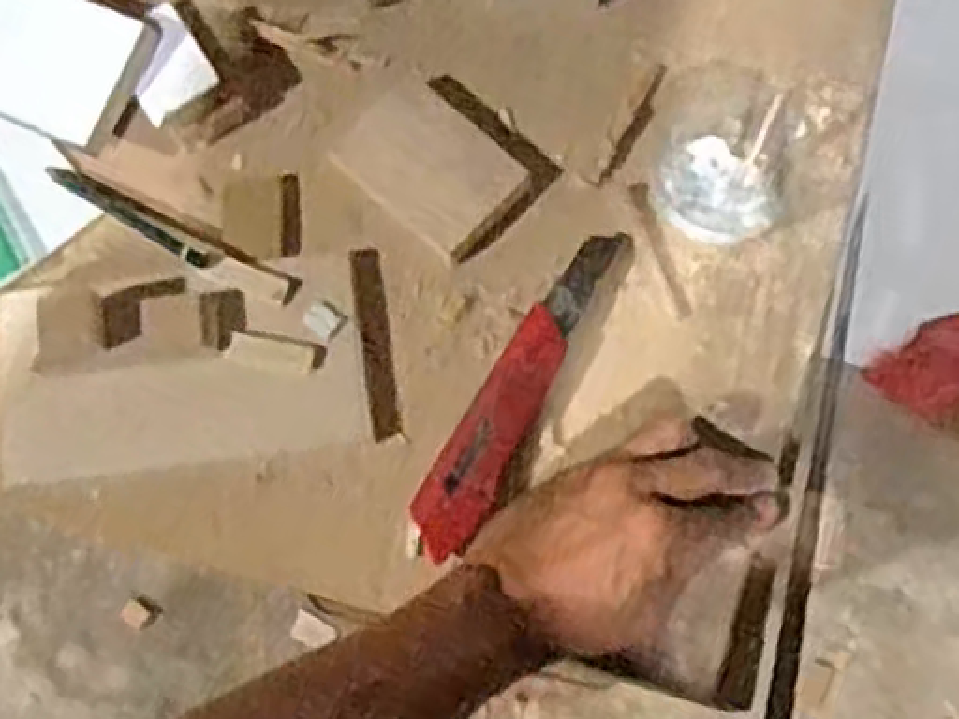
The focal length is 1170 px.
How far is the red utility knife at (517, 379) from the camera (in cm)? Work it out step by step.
Opposite edges: (616, 233), (421, 558)
Actual size parallel to the image plane ≈ 18.4 cm
Size in the image = sqrt((616 - 421)^2 + (558 - 233)^2) = 379 px
Depth = focal length * actual size / size in the image = 1170 * 18.4 / 379 = 56.8 cm
